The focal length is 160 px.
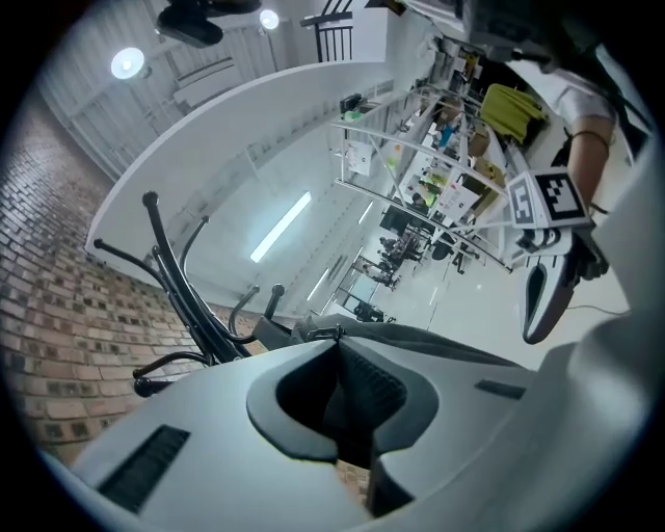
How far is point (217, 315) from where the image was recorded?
1232 millimetres

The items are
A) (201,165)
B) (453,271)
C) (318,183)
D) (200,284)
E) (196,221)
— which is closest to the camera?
(201,165)

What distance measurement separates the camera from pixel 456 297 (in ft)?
6.06

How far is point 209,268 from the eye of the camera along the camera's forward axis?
64.22 inches

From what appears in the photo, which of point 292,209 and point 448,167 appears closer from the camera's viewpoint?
point 448,167

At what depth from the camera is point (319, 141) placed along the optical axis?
7.238 feet

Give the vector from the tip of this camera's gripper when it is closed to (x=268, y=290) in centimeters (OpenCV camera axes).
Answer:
(-136.8, 54.1, 295.5)

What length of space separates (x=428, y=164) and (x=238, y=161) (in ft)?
6.23

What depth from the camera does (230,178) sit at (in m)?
1.33

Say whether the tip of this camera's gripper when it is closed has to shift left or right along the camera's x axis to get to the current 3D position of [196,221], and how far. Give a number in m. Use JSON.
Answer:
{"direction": "left", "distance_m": 1.330}

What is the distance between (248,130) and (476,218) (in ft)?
6.92

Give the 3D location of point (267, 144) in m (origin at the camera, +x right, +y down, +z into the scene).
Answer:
(-0.792, -1.385, 1.520)

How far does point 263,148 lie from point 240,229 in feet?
3.40

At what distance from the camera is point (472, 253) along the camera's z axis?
177.9 cm

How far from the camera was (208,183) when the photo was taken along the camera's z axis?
115.5cm

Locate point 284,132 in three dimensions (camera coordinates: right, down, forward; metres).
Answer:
(-0.636, -1.637, 1.599)

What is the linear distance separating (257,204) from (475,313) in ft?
9.86

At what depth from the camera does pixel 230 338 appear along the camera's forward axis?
0.640 ft

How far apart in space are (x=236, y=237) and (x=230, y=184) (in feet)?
2.27

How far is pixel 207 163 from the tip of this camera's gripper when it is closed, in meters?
1.43

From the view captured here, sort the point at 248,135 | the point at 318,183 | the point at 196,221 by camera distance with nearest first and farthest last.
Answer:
the point at 248,135, the point at 196,221, the point at 318,183

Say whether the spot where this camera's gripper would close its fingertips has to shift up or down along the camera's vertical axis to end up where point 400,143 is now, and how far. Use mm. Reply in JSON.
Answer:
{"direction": "up", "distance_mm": 891}

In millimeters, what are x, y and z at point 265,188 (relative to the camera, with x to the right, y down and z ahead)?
(-906, -962, 1853)

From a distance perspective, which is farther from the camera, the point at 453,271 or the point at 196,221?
the point at 453,271

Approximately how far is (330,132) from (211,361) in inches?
126.81

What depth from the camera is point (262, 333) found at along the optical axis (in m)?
0.19

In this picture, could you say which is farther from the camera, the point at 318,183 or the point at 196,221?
the point at 318,183
